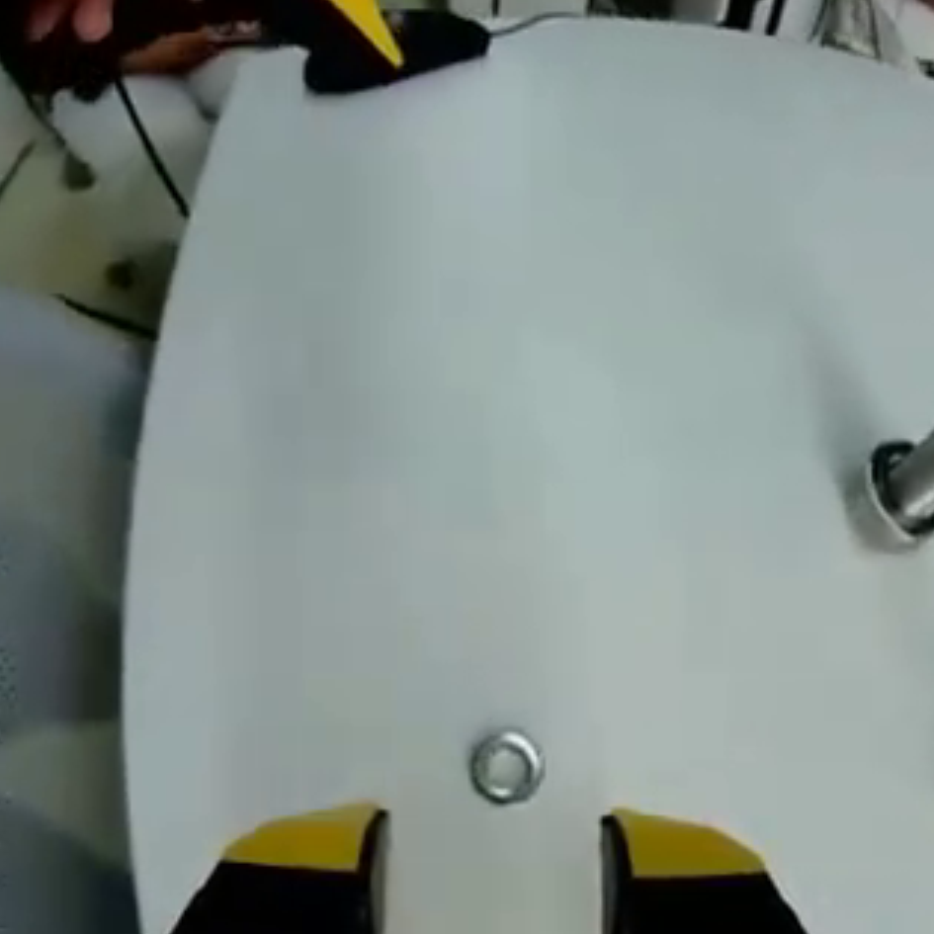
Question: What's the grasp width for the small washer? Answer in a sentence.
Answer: The physical width of the small washer comes out to 2.0 cm.

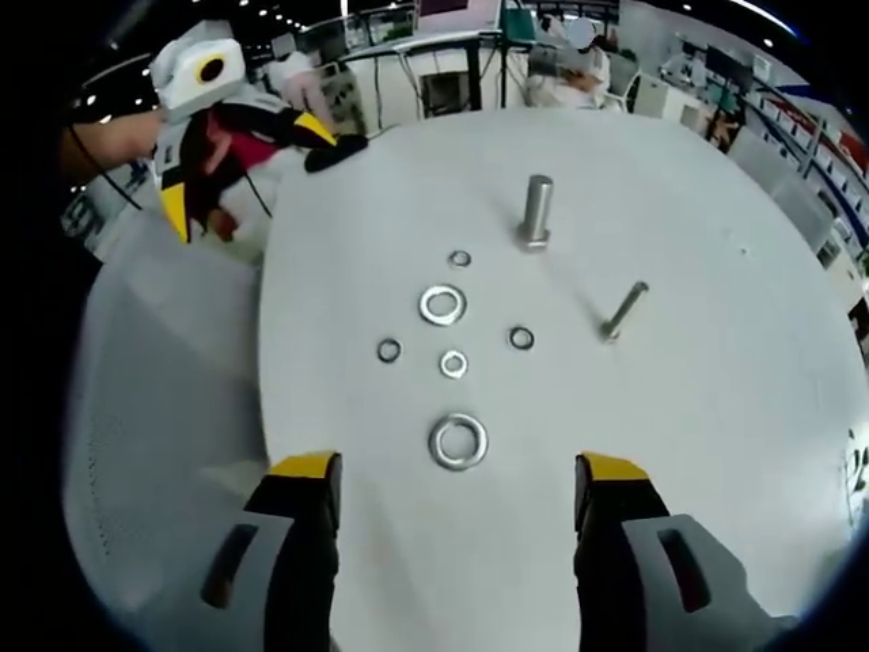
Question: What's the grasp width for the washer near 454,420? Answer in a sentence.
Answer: The physical width of the washer near 454,420 comes out to 3.4 cm.

